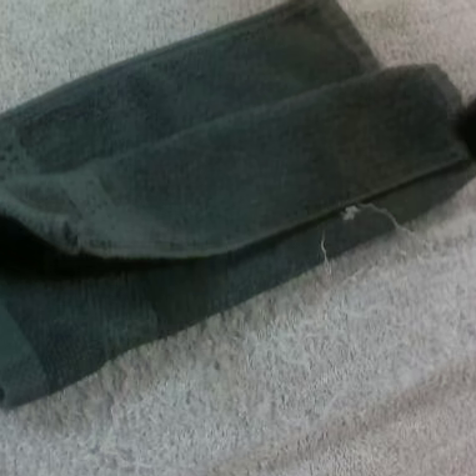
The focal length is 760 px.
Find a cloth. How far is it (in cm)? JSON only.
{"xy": [90, 221], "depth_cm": 33.6}
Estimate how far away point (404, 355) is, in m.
0.376
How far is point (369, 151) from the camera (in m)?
0.395
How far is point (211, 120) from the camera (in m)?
0.380
